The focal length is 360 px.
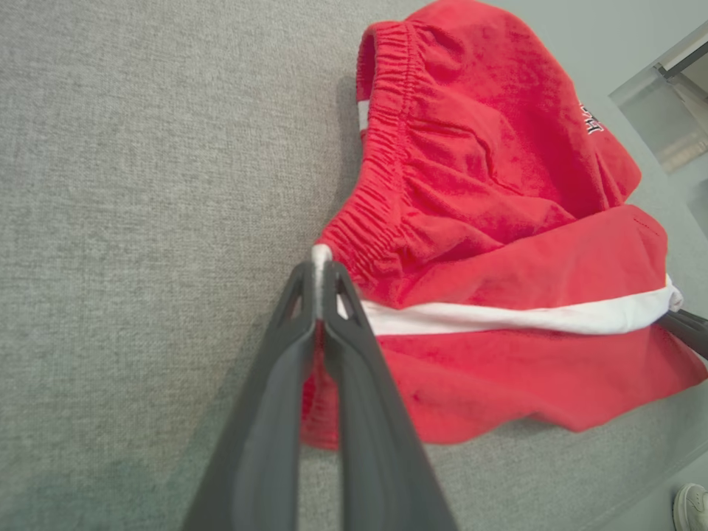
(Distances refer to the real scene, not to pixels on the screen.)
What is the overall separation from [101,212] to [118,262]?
0.018 meters

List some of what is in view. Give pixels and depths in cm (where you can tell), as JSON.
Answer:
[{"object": "garment", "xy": [485, 221], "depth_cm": 16.4}, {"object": "white shoe", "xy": [695, 509]}]

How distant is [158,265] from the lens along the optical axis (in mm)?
111

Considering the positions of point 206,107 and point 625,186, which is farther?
point 625,186

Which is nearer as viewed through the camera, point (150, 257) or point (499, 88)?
point (150, 257)

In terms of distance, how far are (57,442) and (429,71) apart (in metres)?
0.197

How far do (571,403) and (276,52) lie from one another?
0.234m

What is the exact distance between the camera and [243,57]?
163mm

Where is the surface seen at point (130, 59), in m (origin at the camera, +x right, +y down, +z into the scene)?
(-0.091, -0.084, 0.131)

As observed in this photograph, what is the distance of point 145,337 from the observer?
0.103m

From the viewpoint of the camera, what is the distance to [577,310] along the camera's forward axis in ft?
0.628

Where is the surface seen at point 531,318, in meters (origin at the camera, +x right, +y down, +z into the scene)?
(0.079, 0.023, 0.171)

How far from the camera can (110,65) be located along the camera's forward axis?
12.5 centimetres

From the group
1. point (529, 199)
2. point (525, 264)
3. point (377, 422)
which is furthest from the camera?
point (529, 199)

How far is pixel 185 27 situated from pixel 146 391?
15.9cm

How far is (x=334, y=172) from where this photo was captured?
0.538 ft

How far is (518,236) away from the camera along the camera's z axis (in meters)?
0.177

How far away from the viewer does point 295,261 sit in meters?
0.138
